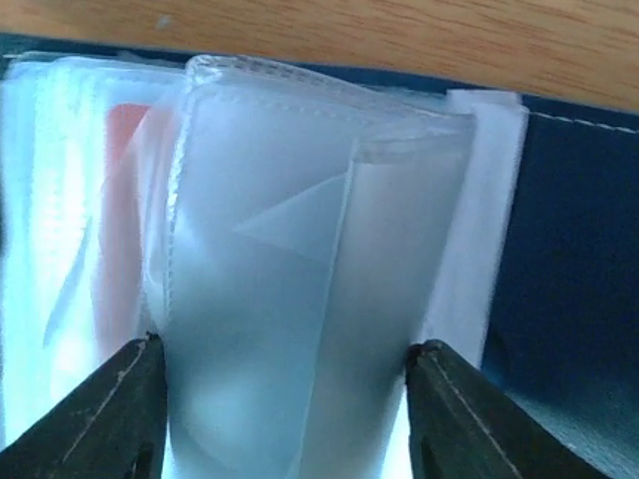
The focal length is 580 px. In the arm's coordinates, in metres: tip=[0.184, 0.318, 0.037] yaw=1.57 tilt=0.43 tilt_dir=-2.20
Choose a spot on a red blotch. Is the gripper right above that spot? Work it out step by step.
Red blotch: pixel (122, 213)
Spot straight below the gripper: (286, 370)
Offset right in the picture ~ -0.028 m
Offset up in the picture ~ 0.024 m
Picture right, in the arm's axes = (cos(yaw), sin(yaw)) = (cos(1.57), sin(1.57)) = (0.001, 1.000)
Picture up, in the arm's axes = (-sin(yaw), cos(yaw)) = (-1.000, 0.001)
Move = offset right * picture right + offset up * picture up = -0.028 * (0.001, 1.000) + 0.024 * (-1.000, 0.001) = (-0.024, -0.028) m
Goal = tip + move = (0.184, 0.318) + (-0.024, -0.028) = (0.160, 0.290) m
Distance to move = sqrt((-0.024)**2 + (-0.028)**2) = 0.037 m
Lined up (within 0.02 m)? 0.037 >= 0.02, so no
